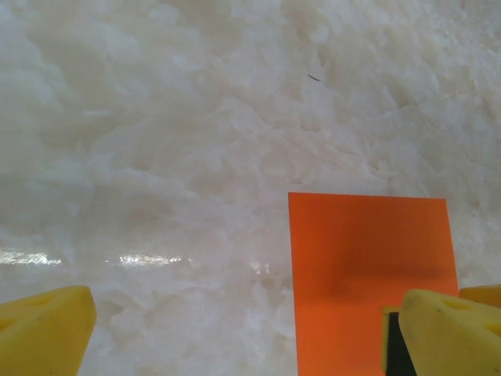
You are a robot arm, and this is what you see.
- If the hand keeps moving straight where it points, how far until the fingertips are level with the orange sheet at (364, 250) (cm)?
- 13.2 cm more.
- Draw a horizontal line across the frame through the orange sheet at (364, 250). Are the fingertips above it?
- No.
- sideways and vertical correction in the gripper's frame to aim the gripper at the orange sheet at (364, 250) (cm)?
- Move the gripper 9.4 cm to the right and 7.9 cm down.
